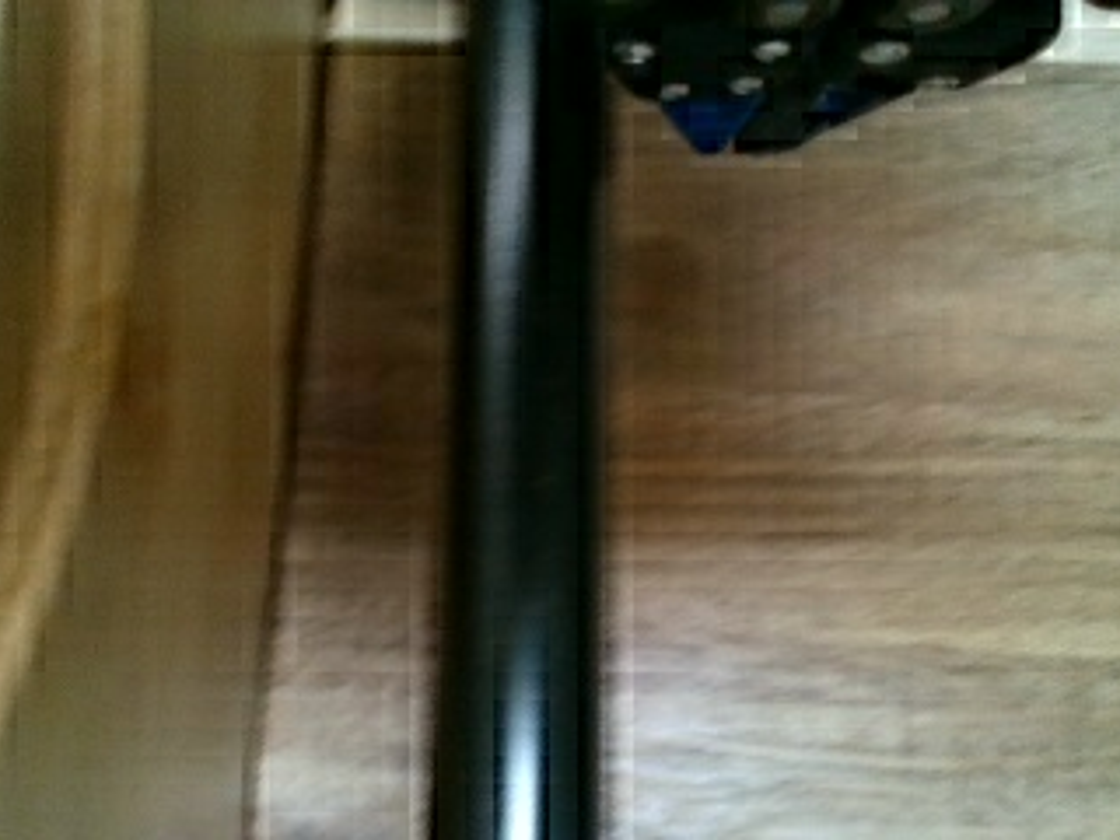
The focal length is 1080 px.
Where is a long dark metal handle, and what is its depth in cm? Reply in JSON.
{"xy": [519, 635], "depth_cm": 12.5}
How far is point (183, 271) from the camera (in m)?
0.150
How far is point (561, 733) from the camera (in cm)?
12.4
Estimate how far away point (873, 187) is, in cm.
21.2
